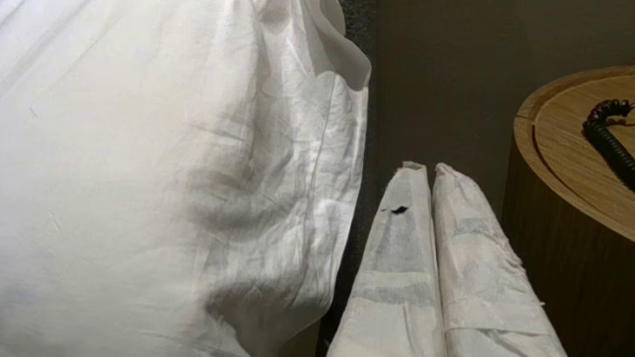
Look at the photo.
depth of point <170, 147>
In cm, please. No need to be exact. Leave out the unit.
33

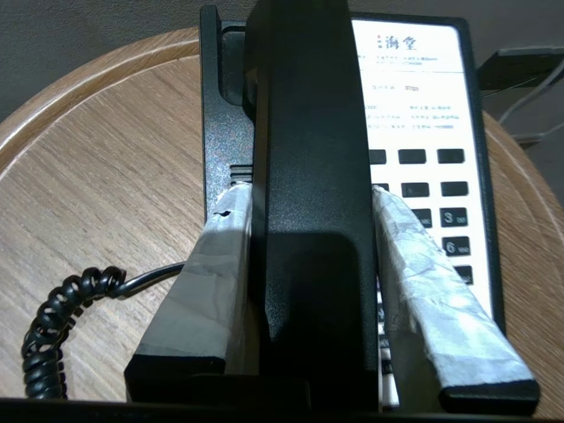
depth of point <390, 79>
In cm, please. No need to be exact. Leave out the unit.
20

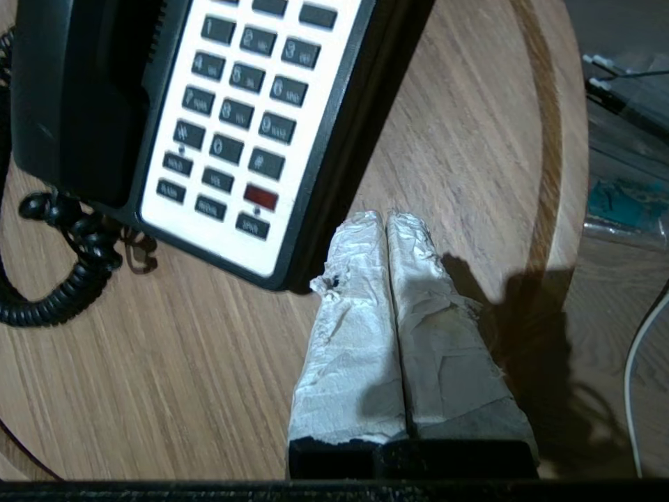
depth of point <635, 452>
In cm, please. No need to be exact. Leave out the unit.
69

